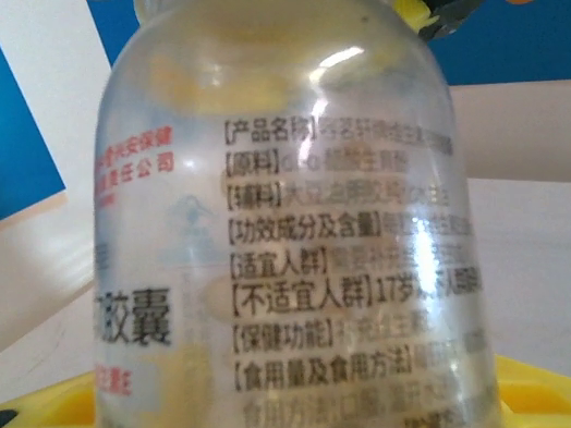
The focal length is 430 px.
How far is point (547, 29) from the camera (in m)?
0.56
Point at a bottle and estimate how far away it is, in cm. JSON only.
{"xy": [289, 316], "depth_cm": 4.8}
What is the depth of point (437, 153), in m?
0.06
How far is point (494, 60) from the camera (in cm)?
60.7
